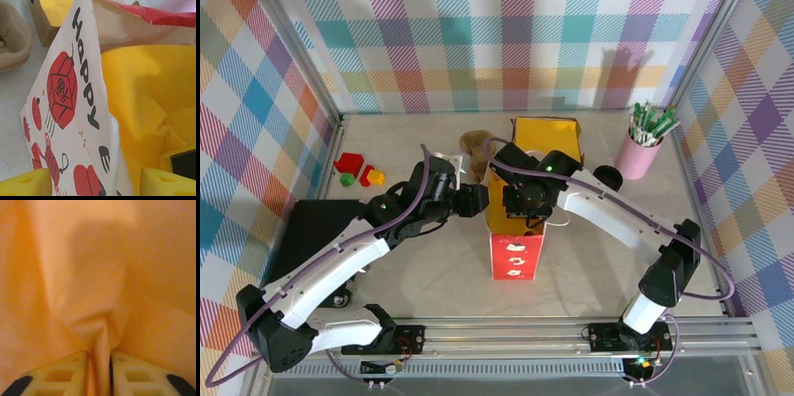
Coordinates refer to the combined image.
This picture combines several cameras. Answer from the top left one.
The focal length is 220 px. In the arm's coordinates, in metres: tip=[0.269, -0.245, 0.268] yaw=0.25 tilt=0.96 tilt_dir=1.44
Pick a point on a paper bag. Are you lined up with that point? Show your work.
Paper bag: at (69, 91)
Going straight down, the gripper lands at: (95, 180)
Error right in the picture ~ 0.000 m
Error up in the picture ~ 0.057 m
Picture right, in the arm's axes = (cos(yaw), sin(yaw)) = (cos(0.25), sin(0.25)) = (0.969, 0.247)
Picture up, in the arm's axes = (-sin(yaw), cos(yaw)) = (-0.247, 0.969)
Move = error right * picture right + error up * picture up = 0.000 * (0.969, 0.247) + 0.057 * (-0.247, 0.969) = (-0.014, 0.055) m
Goal = tip + move = (0.269, -0.245) + (-0.014, 0.055) = (0.255, -0.190) m
Length of the move = sqrt((-0.014)**2 + 0.055**2) = 0.057 m
Lined up (within 0.02 m)? 0.057 >= 0.02, so no
